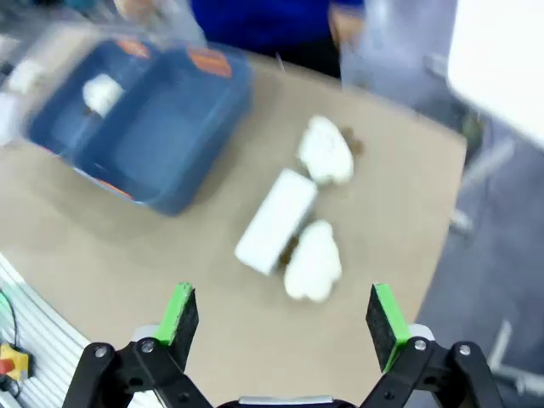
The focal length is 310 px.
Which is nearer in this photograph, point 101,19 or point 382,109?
point 382,109

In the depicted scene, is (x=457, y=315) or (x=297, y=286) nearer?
(x=297, y=286)

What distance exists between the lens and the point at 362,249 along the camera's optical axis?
43.0 centimetres

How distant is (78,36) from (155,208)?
675 millimetres

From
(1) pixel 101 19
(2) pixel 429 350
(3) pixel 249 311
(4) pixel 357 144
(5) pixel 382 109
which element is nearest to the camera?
(2) pixel 429 350

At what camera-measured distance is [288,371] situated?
38.7cm

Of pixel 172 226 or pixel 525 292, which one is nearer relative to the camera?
pixel 172 226

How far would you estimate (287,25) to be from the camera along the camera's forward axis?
57.3 cm

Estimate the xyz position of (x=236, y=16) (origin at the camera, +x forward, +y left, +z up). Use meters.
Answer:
(0.561, 0.078, 0.404)

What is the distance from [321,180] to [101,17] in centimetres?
256.1

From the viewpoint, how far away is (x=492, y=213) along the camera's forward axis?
4.353 feet

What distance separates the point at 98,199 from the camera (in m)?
0.484

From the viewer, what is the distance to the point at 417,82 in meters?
1.536

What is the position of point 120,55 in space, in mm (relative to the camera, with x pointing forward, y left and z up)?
(566, 338, 337)

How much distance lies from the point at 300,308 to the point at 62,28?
101.9 centimetres

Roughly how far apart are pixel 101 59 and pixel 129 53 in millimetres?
81

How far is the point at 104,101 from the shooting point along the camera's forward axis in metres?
0.495

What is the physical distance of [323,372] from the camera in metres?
0.383

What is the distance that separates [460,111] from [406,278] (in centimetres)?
98.1

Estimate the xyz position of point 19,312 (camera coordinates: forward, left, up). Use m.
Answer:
(0.581, 0.665, -0.272)

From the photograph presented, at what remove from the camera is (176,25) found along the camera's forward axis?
5.745ft

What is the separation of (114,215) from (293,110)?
353 millimetres

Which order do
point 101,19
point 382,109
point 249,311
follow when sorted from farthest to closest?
point 101,19, point 382,109, point 249,311
